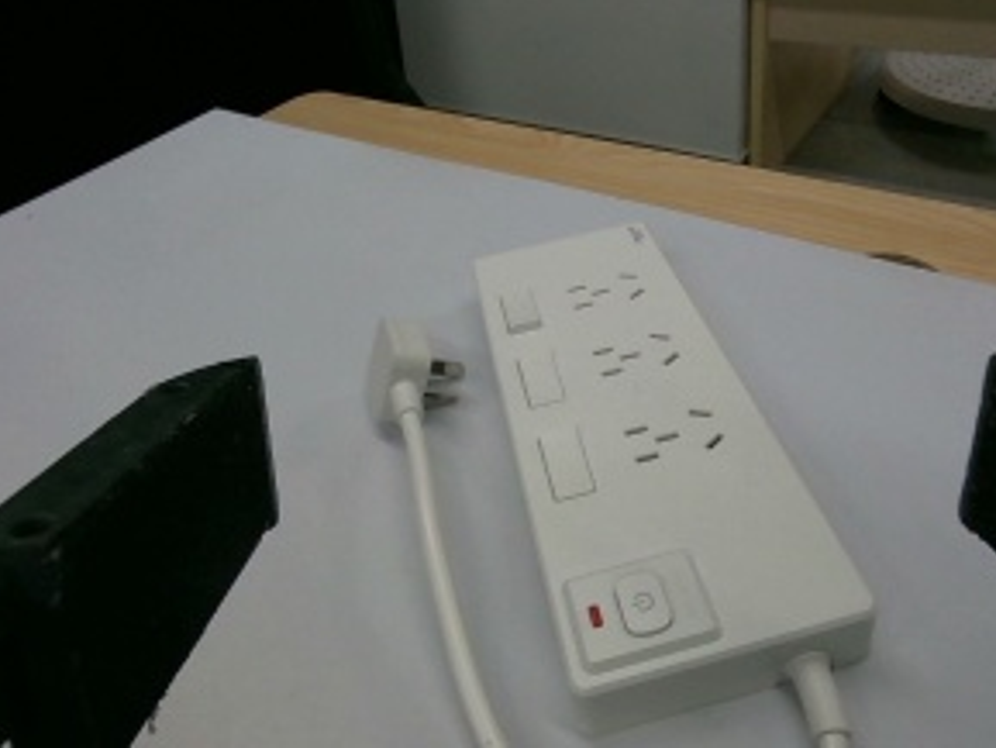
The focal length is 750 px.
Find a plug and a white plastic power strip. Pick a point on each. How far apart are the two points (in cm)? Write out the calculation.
Plug: at (411, 377), depth: about 29.1 cm
White plastic power strip: at (704, 584), depth: about 21.0 cm
Difference in the image plane: about 11.1 cm
Depth difference = 29.1 - 21.0 = 8.1 cm
Distance = sqrt(difference in the image plane^2 + depth difference^2) = sqrt(11.1^2 + 8.1^2) = 13.7 cm
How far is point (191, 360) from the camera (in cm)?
36.6
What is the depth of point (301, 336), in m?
0.371
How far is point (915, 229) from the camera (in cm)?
40.8
